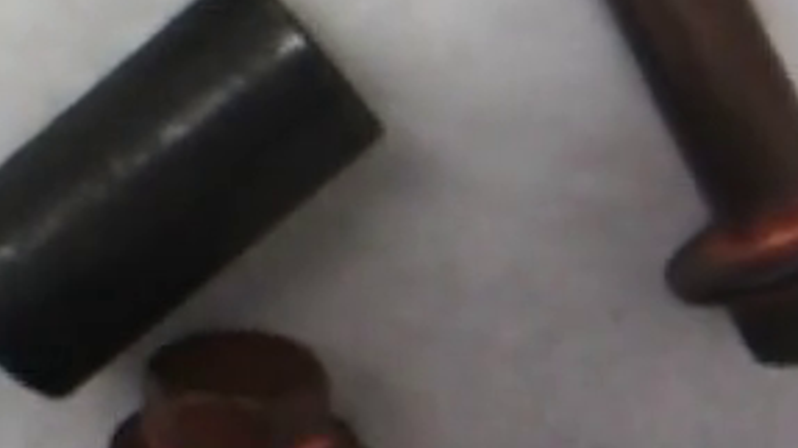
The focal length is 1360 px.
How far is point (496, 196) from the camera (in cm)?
11.7
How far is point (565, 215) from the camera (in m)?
0.12
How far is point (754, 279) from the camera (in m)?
0.10
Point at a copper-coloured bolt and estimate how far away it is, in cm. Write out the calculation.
Pixel: (234, 441)
Opposite edges: (126, 425), (343, 425)
Apparent size = 343 - 126 = 217 px
Physical size ≈ 1.7 cm
Depth = focal length * physical size / apparent size = 1360 * 1.7 / 217 = 10.7 cm
